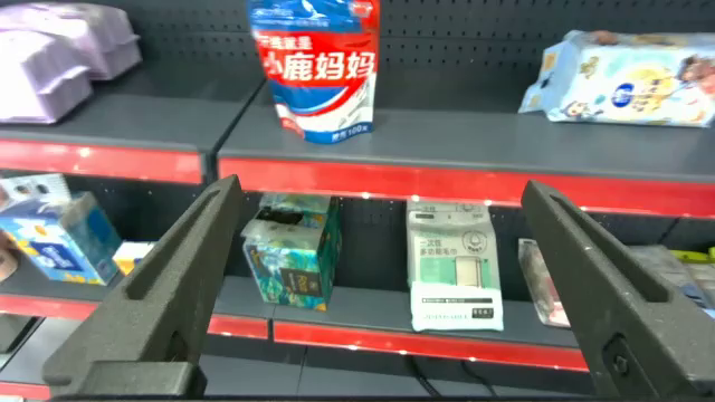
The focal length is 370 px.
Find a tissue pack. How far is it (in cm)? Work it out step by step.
Pixel: (617, 78)
Opposite edges: (616, 122), (618, 34)
Size in the image = √((618 − 616)² + (122 − 34)²) = 88 px
True size ≈ 10.9 cm
Depth = focal length × true size ÷ size in the image = 370 × 10.9 ÷ 88 = 45.8 cm
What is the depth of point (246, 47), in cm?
67.4
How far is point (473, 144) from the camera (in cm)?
45.9
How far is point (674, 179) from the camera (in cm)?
40.4
